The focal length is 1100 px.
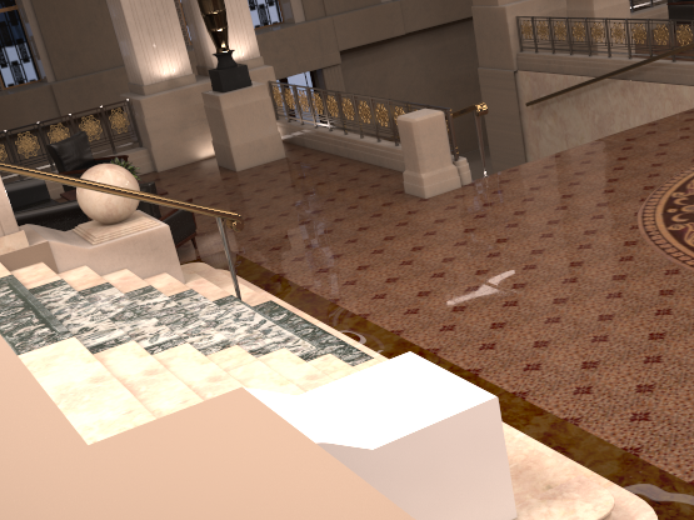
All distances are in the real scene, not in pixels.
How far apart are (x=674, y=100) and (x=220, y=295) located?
8.17m

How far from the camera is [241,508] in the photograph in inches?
165

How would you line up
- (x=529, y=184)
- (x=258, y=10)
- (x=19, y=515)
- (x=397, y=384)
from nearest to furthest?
(x=19, y=515), (x=397, y=384), (x=529, y=184), (x=258, y=10)

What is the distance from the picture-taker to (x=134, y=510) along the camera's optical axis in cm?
435

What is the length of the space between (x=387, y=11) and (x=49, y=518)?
67.6 feet

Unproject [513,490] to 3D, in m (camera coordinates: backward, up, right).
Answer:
(-5.45, -1.16, 0.84)

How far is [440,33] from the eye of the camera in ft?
83.4

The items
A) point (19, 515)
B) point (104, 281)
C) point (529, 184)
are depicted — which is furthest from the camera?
point (529, 184)

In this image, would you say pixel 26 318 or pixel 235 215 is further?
pixel 235 215

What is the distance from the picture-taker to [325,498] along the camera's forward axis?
4125 millimetres

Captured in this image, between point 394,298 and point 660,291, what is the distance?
85.0 inches

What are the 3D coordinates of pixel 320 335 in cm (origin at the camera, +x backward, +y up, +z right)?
(-807, -55, -19)

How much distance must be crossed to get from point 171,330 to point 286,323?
1.49 metres

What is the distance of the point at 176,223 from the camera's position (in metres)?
11.2

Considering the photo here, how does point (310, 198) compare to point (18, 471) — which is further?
point (310, 198)

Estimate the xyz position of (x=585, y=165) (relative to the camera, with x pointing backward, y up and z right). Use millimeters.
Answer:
(-11654, 987, 2507)

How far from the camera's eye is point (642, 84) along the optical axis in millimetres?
15153

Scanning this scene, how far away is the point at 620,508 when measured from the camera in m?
5.35

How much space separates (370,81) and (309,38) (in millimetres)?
2047

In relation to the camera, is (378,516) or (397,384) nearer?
(378,516)

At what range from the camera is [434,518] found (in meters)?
4.98

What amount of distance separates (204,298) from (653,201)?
14.0ft

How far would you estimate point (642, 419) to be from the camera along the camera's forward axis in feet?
20.3
